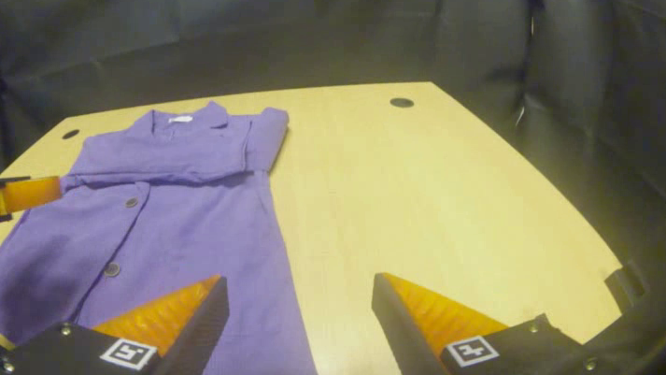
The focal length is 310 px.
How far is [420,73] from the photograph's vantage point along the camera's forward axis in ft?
2.38

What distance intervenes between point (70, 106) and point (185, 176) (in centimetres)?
70.3

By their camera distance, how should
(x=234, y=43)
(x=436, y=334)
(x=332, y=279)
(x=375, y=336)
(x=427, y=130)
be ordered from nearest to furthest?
1. (x=436, y=334)
2. (x=375, y=336)
3. (x=332, y=279)
4. (x=427, y=130)
5. (x=234, y=43)

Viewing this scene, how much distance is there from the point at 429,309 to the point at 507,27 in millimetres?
772

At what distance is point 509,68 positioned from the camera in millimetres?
623

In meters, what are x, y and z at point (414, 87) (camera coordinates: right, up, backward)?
(0.212, 0.280, -0.702)

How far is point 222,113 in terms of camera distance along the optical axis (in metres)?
0.56

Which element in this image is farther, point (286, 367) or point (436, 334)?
point (286, 367)

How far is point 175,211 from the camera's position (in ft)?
1.10

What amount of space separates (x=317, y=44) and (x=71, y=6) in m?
0.73

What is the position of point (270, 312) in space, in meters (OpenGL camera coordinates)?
(-0.051, -0.126, -0.240)

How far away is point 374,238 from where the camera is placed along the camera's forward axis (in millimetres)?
315

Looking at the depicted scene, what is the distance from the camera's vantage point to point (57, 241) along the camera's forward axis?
0.841 feet

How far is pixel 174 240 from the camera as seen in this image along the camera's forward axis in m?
0.30

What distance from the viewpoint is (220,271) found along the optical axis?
27.2 centimetres

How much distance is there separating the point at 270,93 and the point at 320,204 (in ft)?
1.50

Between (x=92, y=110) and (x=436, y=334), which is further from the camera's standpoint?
(x=92, y=110)

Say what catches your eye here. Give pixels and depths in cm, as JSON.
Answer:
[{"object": "worktop", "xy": [448, 200], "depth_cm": 35.8}]
